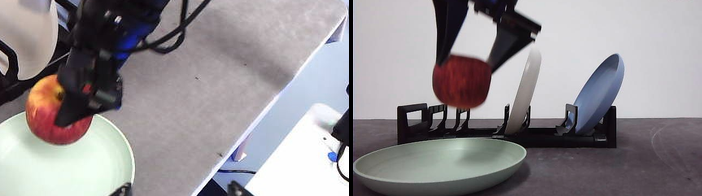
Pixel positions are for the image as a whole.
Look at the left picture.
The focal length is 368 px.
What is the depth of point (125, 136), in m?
0.561
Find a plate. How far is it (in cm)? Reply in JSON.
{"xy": [49, 185], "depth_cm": 48.6}
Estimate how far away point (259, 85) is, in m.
0.686
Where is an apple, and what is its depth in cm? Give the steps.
Position in the image: (45, 116)
Endpoints: (32, 88), (74, 141)
Span in pixels = sqrt((74 - 32)**2 + (141 - 88)**2) = 68 px
True span ~ 7.5 cm
Distance from the camera = focal length * true span / span in pixels = 368 * 7.5 / 68 = 40.6 cm
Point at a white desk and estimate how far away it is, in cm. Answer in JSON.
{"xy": [322, 194], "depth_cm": 56.6}
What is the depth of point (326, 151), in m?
0.615
